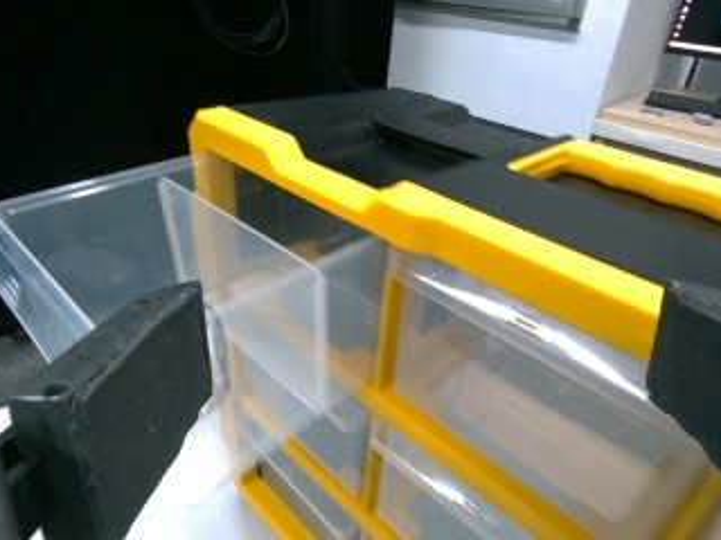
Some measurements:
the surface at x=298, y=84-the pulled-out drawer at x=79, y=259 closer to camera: the pulled-out drawer at x=79, y=259
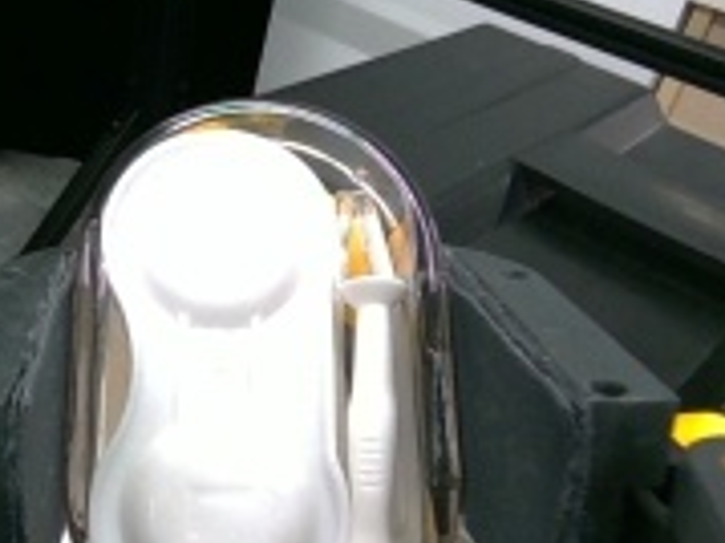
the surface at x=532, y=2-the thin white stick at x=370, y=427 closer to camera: the thin white stick at x=370, y=427
